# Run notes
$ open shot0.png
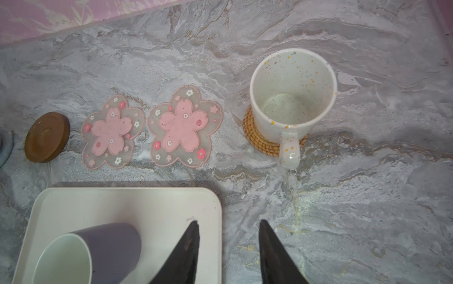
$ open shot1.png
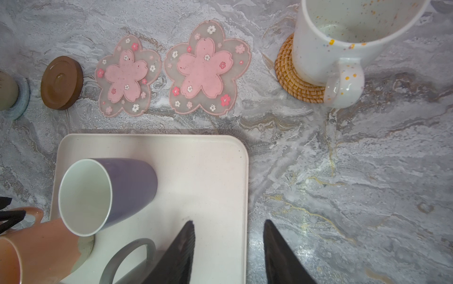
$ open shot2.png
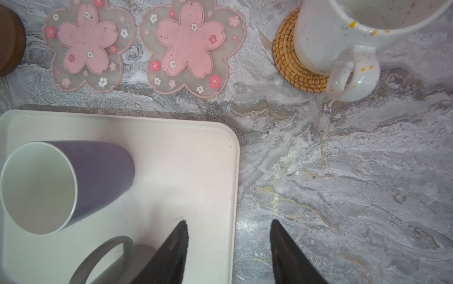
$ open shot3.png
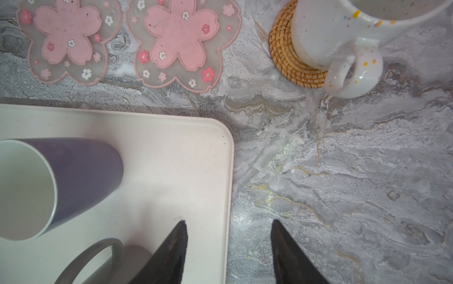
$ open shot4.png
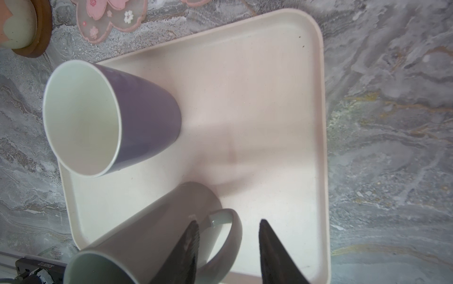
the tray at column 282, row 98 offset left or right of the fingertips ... 5.7cm right.
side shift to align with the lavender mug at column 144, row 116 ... 6.8cm left.
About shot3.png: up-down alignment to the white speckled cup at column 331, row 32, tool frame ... 10.0cm up.
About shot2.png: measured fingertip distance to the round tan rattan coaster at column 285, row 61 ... 19.8cm.
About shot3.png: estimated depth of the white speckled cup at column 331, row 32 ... 12.3cm.
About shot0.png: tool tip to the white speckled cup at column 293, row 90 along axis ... 19.3cm.
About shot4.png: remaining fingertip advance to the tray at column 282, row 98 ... 9.8cm.
